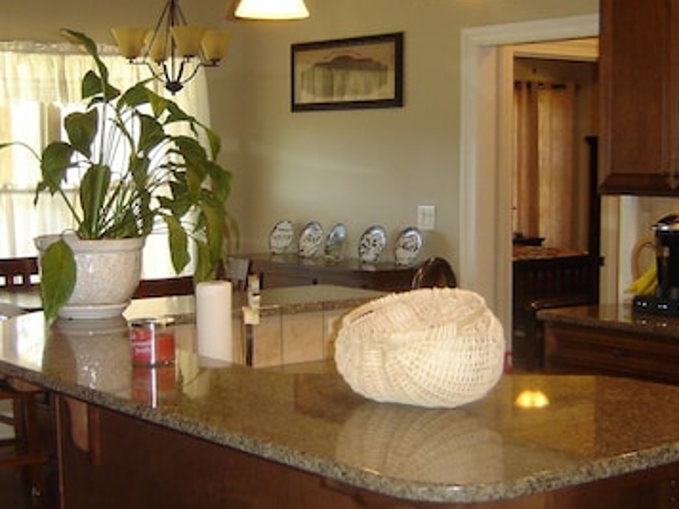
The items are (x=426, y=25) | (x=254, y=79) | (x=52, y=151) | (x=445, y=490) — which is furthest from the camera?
(x=254, y=79)

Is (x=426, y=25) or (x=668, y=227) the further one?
(x=426, y=25)

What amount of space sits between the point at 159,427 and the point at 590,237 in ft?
21.8

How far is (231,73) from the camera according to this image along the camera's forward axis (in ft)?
25.1

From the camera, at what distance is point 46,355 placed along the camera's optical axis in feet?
10.1

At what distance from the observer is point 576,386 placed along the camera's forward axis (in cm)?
259

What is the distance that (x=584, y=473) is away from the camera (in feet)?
6.35

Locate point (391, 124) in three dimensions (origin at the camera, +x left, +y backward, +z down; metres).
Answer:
(-0.26, -6.60, -0.65)

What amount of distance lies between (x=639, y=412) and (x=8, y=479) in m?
4.51

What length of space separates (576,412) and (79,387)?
1036 mm

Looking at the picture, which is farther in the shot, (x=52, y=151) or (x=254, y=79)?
(x=254, y=79)

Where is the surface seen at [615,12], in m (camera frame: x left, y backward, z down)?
(-1.08, -5.14, -0.95)

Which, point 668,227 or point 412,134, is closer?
point 668,227

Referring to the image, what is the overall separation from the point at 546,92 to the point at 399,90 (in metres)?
2.82

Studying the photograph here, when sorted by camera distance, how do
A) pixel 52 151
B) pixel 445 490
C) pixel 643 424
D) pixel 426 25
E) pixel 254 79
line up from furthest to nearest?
pixel 254 79, pixel 426 25, pixel 52 151, pixel 643 424, pixel 445 490

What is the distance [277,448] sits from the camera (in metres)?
2.11

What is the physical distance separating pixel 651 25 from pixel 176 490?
302cm

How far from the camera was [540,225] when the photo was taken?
357 inches

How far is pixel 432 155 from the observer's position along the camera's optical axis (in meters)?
6.37

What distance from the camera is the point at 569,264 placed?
819 centimetres

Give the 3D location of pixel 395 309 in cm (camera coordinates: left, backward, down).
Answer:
(-10, -235, 10)

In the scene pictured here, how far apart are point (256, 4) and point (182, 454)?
143cm

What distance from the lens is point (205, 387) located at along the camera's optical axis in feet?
8.66
